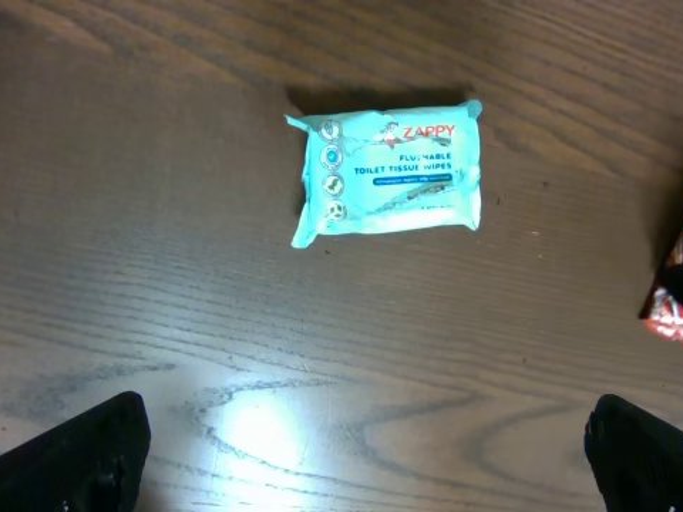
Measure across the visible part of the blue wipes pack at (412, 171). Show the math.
Physical span ≈ 11.0 cm
Edges: (302, 181), (479, 166)
Apparent span = √((479 − 302)² + (181 − 166)²) = 178 px
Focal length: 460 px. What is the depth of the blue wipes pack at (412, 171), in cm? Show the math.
Distance from the camera = focal length × physical span ÷ apparent span = 460 × 11.0 ÷ 178 = 28.4 cm
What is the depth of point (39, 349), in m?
0.279
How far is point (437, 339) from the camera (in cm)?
33.5
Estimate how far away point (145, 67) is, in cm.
26.5
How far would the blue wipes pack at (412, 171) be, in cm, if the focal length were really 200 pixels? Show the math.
Distance from the camera = focal length × physical span ÷ apparent span = 200 × 11.0 ÷ 178 = 12.4 cm
